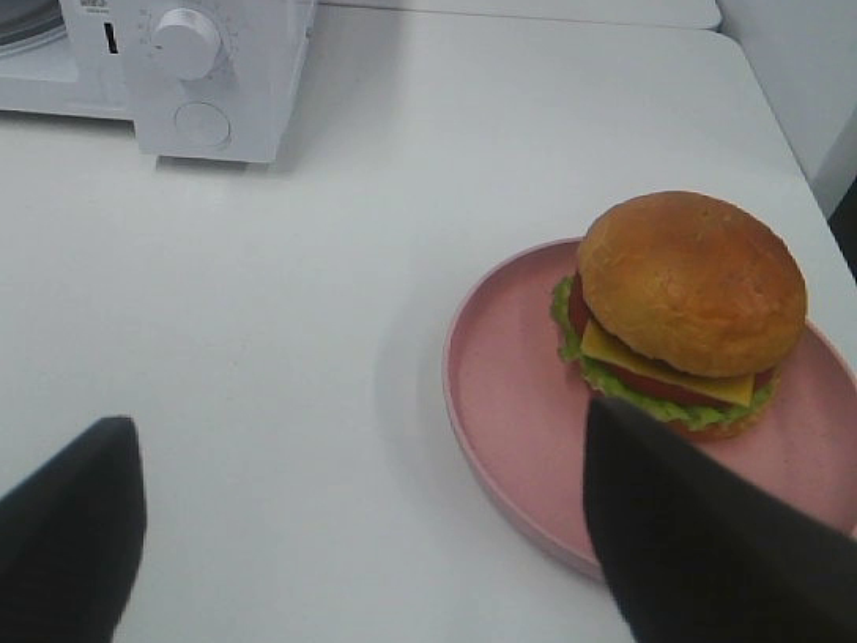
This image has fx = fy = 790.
the burger located at (687, 308) offset from gripper (L/R) (mm; positive means right):
+149
TCP lateral offset to the pink plate located at (511, 410) (mm; positive means right):
+82
TCP to the burger located at (687, 308) along tool axis (mm):
225
the pink plate located at (511, 410) camera distance (mm):
411
